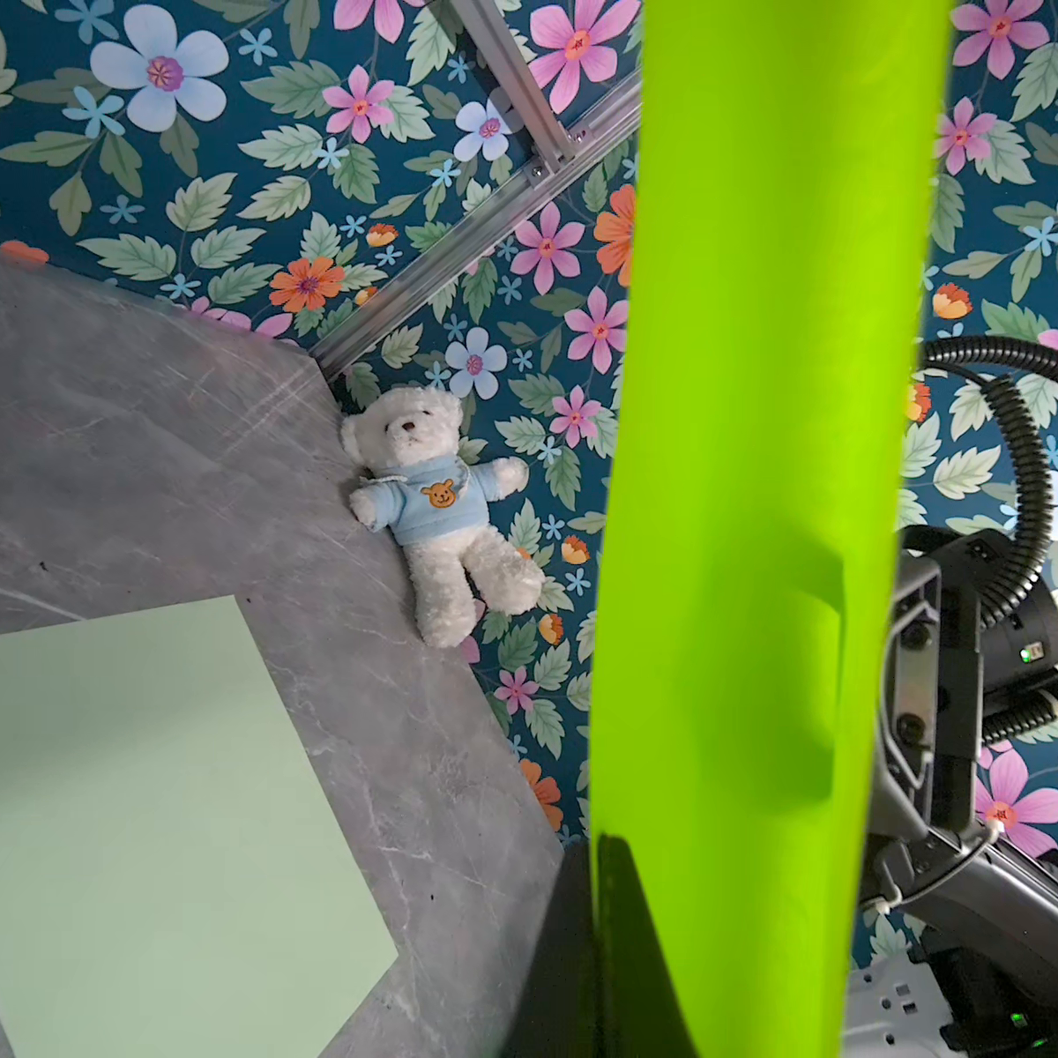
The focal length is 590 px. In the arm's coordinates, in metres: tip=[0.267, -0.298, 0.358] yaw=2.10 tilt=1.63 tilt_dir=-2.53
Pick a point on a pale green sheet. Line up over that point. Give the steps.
Pale green sheet: at (154, 879)
Where the gripper would land: (606, 866)
Error right in the picture ≈ 0.031 m, ignoring height (the point only appears left of the landing spot because of the viewpoint)
Error up in the picture ≈ 0.188 m, ignoring height (the point only appears below the landing spot because of the viewpoint)
Picture right, in the arm's axes = (cos(yaw), sin(yaw)) = (cos(2.10), sin(2.10)) = (-0.505, 0.863)
Picture up, in the arm's axes = (-sin(yaw), cos(yaw)) = (-0.863, -0.505)
Move = error right × picture right + error up × picture up = 0.031 × (-0.505, 0.863) + 0.188 × (-0.863, -0.505) = (-0.178, -0.068) m
Target = tip + move = (0.267, -0.298) + (-0.178, -0.068) = (0.089, -0.366) m
Distance to move = √((-0.178)² + (-0.068)²) = 0.191 m
Lined up before moving (within 0.02 m)? 0.191 ≥ 0.02, so no
